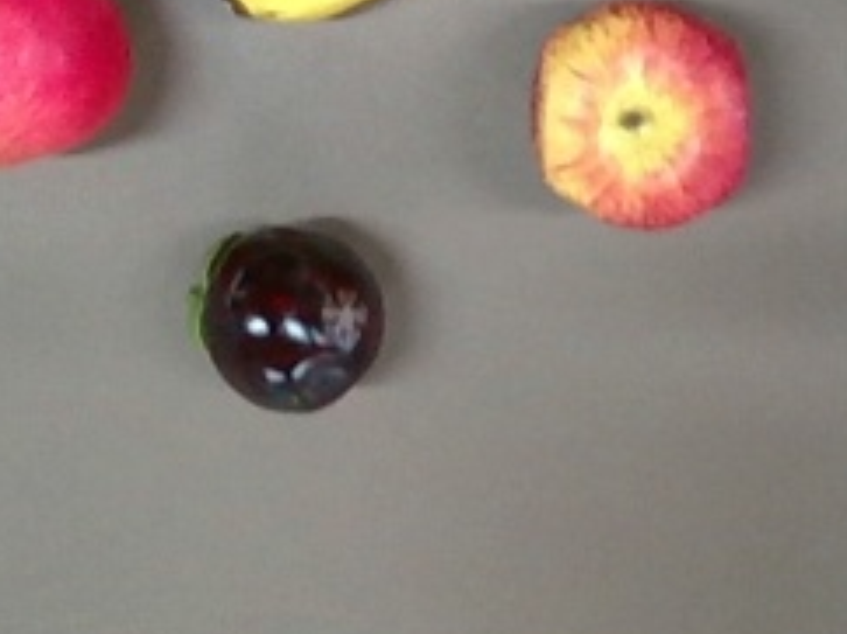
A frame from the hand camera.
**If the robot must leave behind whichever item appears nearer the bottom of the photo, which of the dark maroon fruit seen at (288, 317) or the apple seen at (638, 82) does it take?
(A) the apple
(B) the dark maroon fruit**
(A)

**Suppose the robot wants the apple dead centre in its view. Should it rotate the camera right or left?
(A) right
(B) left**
(A)

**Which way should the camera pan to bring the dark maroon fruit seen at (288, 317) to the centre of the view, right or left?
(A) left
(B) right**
(A)

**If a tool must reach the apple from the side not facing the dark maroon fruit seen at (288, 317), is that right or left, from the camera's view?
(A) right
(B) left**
(A)

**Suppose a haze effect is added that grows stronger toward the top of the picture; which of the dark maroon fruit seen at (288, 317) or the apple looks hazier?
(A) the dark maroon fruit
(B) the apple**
(B)

